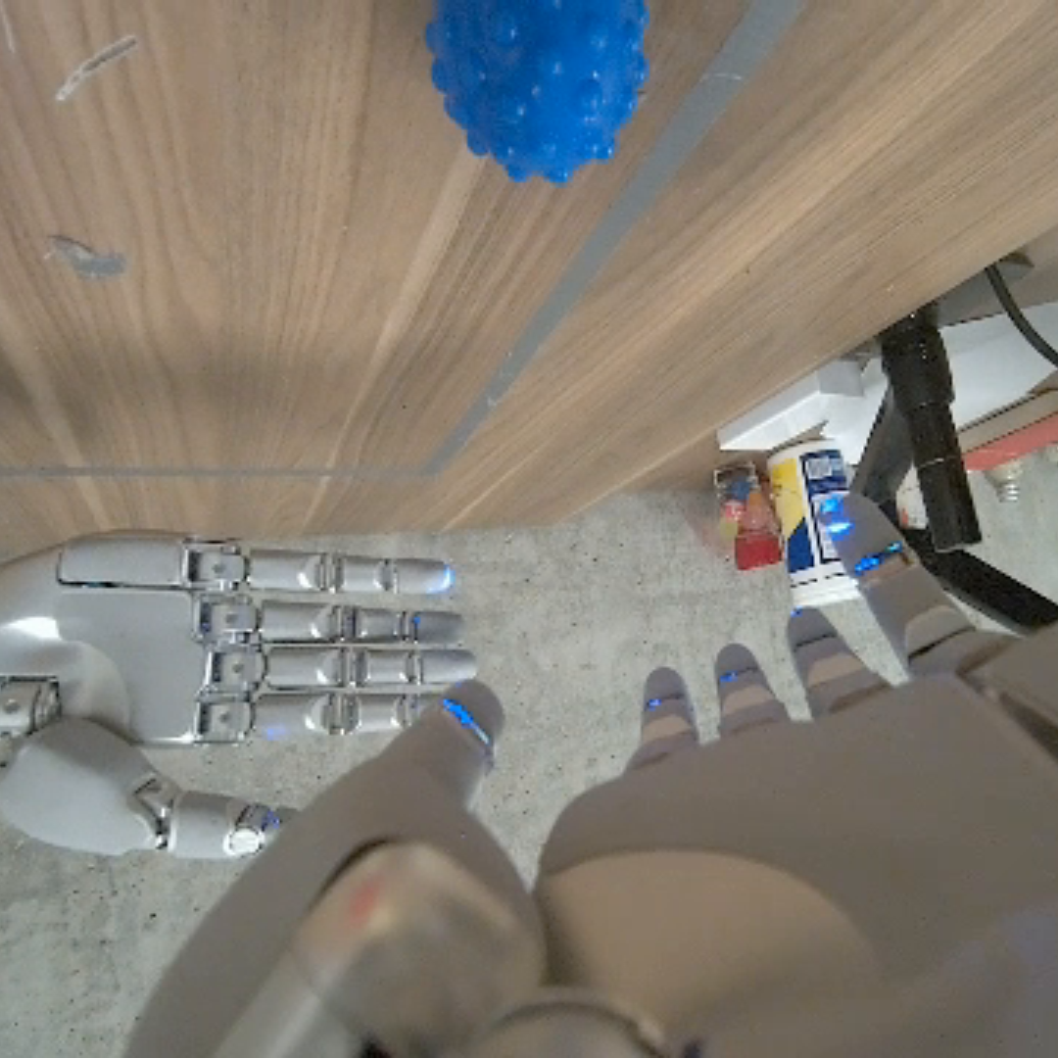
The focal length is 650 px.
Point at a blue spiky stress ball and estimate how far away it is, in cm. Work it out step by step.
Location: (539, 63)
Edges: (442, 92), (636, 92)
Apparent size = 636 - 442 = 194 px
Actual size ≈ 5.3 cm
Depth = focal length × actual size / apparent size = 650 × 5.3 / 194 = 17.8 cm
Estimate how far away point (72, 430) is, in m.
0.419
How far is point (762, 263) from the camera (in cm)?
37.1
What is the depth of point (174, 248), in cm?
28.0
